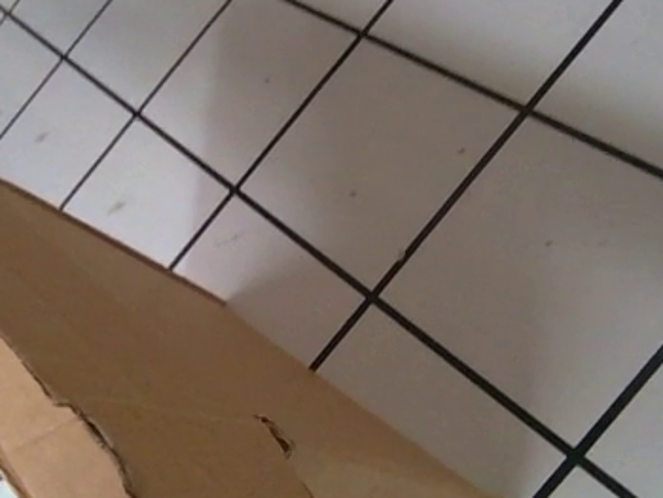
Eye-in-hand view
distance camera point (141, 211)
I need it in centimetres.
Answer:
About 40 centimetres.
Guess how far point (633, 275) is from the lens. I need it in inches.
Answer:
Looks like 11 inches.
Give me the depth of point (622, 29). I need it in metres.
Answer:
Estimated at 0.32 metres.
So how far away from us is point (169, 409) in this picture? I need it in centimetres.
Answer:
That's 12 centimetres.
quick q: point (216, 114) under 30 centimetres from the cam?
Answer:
no
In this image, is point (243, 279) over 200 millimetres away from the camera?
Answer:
yes
